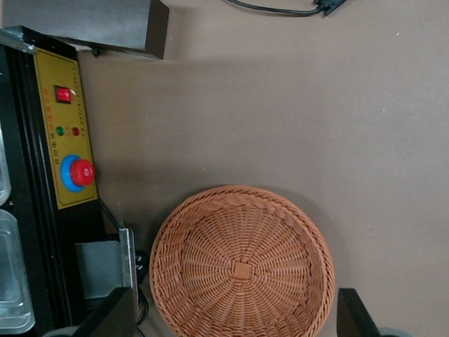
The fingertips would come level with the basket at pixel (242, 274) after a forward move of 38.2 cm.
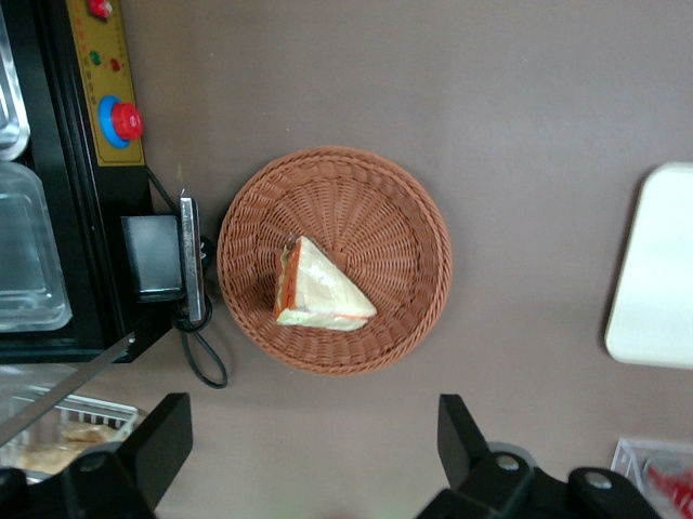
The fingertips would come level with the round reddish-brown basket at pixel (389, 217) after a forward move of 38.7 cm.
